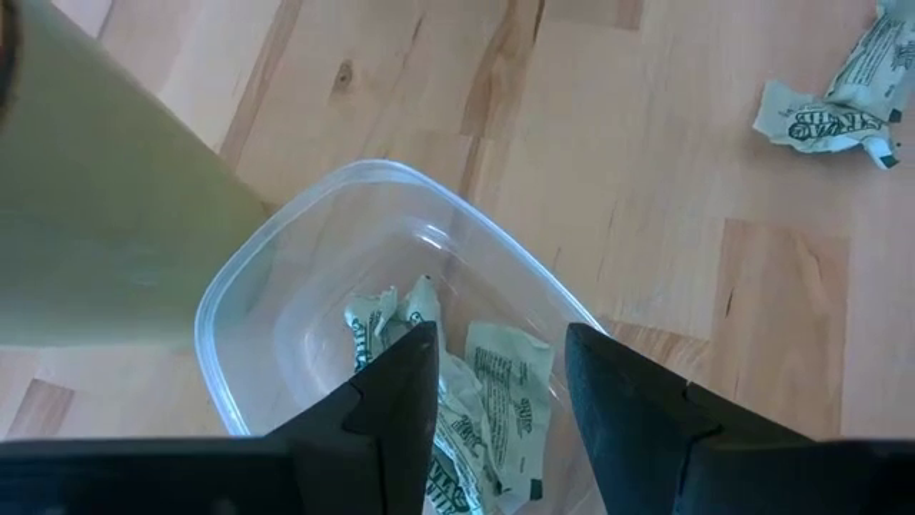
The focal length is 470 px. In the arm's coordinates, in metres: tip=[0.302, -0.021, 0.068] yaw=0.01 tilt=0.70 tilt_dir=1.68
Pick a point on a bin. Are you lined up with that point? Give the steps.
Bin: at (229, 309)
Where the gripper would land if it went straight down: (504, 372)
Error right in the image ≈ -0.092 m
Error up in the image ≈ 0.019 m
Image right, in the arm's axes = (cos(yaw), sin(yaw)) = (cos(0.01), sin(0.01)) = (1.000, 0.010)
Image up, in the arm's axes = (-sin(yaw), cos(yaw)) = (-0.010, 1.000)
Move = error right × image right + error up × image up = -0.092 × (1.000, 0.010) + 0.019 × (-0.010, 1.000) = (-0.092, 0.018) m
Goal = tip + move = (0.302, -0.021) + (-0.092, 0.018) = (0.210, -0.003) m
Length of the move = √((-0.092)² + 0.018²) = 0.094 m
Lined up (within 0.02 m)? 0.094 ≥ 0.02, so no
